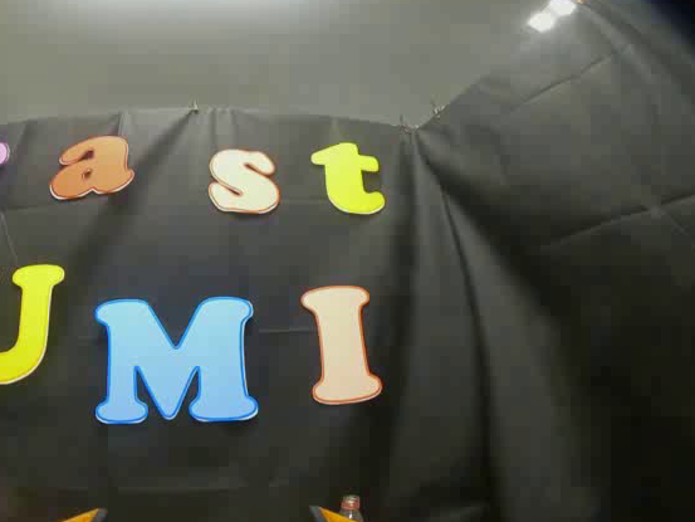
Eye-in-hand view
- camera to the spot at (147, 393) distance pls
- 73.3 centimeters
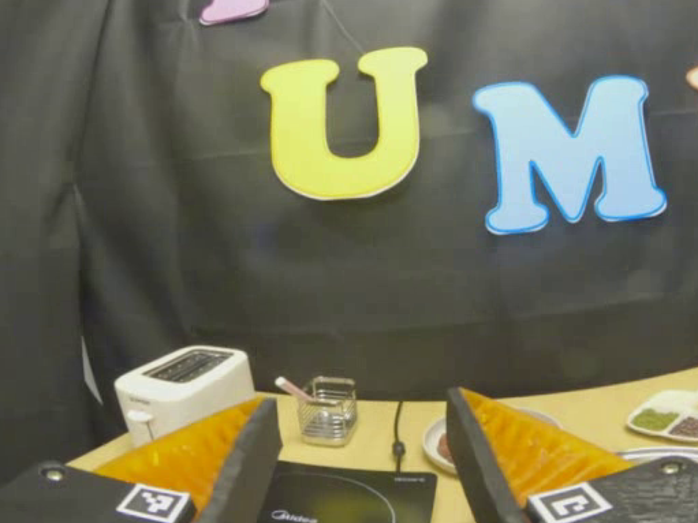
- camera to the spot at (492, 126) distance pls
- 77.0 centimeters
